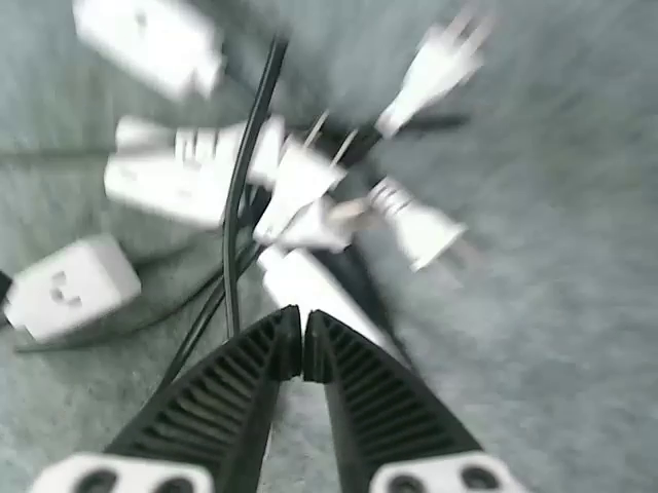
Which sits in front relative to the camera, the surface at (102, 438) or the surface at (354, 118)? the surface at (354, 118)
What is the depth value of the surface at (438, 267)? 201mm
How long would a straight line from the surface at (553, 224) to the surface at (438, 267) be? 49mm
